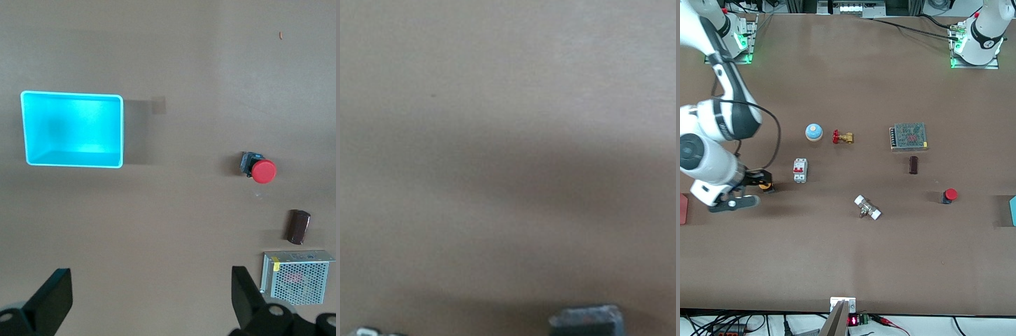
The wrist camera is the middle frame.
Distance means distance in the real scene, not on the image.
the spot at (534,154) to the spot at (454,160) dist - 4 cm
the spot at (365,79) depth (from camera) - 30 cm
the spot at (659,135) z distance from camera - 27 cm
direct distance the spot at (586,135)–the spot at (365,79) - 12 cm
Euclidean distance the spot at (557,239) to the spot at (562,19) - 11 cm
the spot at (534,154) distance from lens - 28 cm
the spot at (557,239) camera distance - 28 cm
